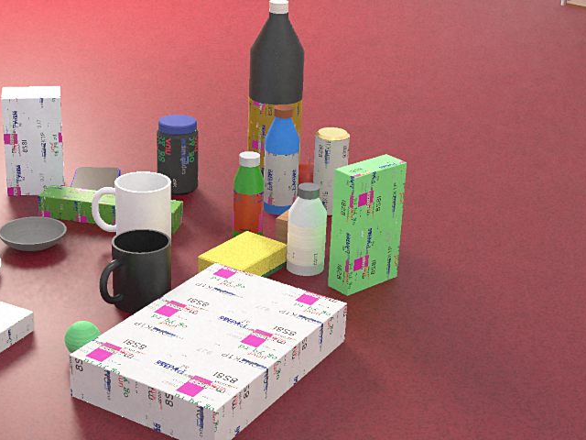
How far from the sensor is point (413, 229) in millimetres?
1706

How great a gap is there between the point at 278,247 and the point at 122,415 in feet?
1.364

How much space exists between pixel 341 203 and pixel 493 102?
978mm

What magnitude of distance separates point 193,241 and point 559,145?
0.825 metres

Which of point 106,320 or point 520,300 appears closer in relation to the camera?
point 106,320

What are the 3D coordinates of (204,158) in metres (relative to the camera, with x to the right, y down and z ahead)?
(-0.158, -0.110, 1.956)

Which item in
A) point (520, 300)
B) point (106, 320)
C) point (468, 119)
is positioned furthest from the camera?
point (468, 119)

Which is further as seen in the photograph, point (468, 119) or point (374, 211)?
point (468, 119)

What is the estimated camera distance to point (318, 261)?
1.542 metres

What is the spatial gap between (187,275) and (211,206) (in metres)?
0.247

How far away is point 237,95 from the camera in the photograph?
2303mm

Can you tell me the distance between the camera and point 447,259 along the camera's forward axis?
1.611 meters

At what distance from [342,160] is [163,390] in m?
0.642

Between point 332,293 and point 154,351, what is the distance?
341mm

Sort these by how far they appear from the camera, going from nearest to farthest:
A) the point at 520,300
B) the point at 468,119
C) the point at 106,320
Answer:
the point at 106,320
the point at 520,300
the point at 468,119

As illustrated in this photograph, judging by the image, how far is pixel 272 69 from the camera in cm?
172.8

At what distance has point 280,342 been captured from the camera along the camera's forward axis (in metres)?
1.264

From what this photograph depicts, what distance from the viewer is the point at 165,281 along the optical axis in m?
1.424

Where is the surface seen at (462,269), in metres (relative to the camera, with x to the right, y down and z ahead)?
(0.245, 0.072, 1.582)

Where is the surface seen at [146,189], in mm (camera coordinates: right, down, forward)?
(-216, -45, 1617)

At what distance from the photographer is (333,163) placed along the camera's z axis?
169.7cm

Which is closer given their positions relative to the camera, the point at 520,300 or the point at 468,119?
the point at 520,300

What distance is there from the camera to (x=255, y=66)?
68.62 inches
